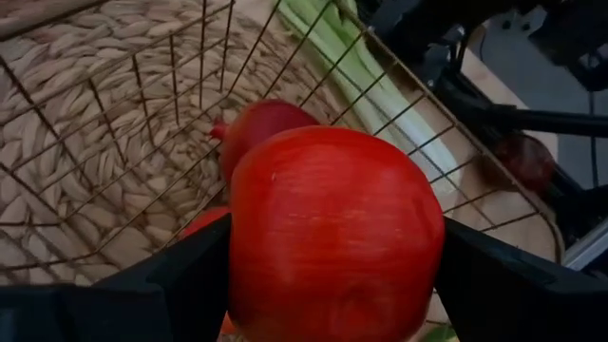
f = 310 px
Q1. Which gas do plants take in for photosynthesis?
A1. Plants take in carbon dioxide for photosynthesis.

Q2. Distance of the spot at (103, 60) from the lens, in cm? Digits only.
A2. 24.3

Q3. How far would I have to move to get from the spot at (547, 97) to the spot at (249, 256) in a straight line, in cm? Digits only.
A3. 359.2

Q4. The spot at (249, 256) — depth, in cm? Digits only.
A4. 9.0

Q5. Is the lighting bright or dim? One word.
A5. Dim

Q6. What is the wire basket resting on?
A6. The wire basket is resting on a woven mat.

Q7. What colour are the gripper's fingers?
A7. The gripper's fingers are black.

